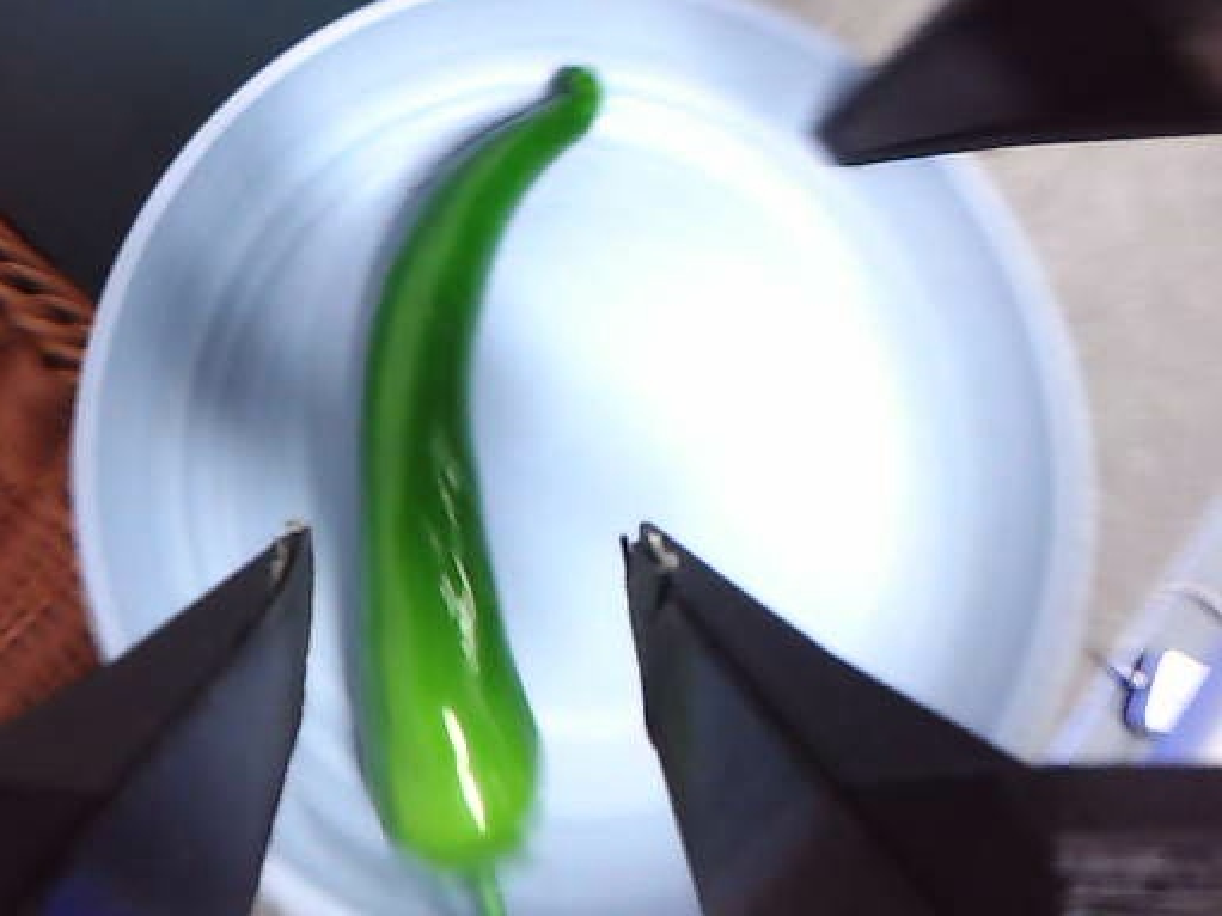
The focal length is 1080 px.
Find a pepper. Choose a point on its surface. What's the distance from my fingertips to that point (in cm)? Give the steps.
Where the fingertips would meet: at (474, 562), depth ≈ 13.3 cm
Pepper: at (445, 534), depth ≈ 21.2 cm
Forward = object depth − fingertip depth = 21.2 − 13.3 = 7.9 cm
Right of the fingertips ≈ -0.6 cm
Down from the fingertips ≈ 1.1 cm
Straight-line distance = √(forward² + right² + down²) = √(7.9² + (-0.6)² + 1.1²) = 8.0 cm
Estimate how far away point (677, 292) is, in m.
0.243
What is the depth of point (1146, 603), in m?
0.328
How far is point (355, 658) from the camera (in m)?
0.219
